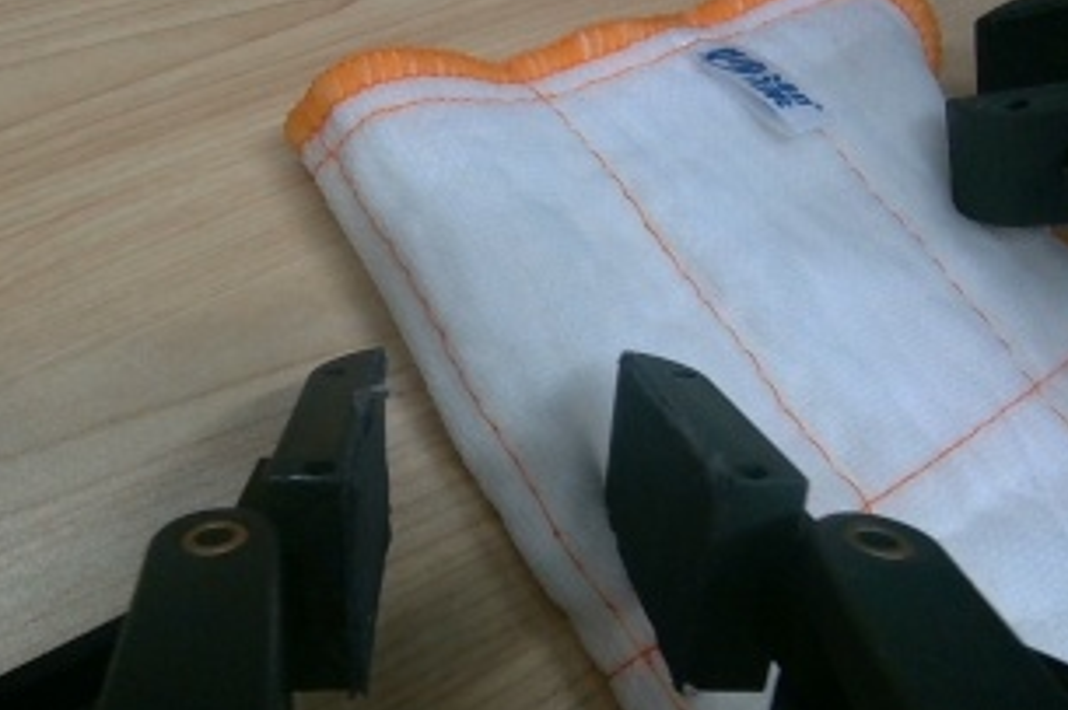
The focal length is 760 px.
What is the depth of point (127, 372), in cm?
11.3
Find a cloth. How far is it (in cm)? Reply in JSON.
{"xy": [597, 204], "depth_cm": 12.7}
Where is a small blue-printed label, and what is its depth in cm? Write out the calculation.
Position in the image: (747, 71)
Edge pixels: (714, 46), (813, 128)
Apparent size = √((813 − 714)² + (128 − 46)²) = 129 px
Physical size ≈ 2.5 cm
Depth = focal length × physical size ÷ apparent size = 760 × 2.5 ÷ 129 = 14.7 cm
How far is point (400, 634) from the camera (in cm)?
10.2
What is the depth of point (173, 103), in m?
0.136
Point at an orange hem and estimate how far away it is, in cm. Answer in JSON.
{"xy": [383, 68], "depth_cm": 12.5}
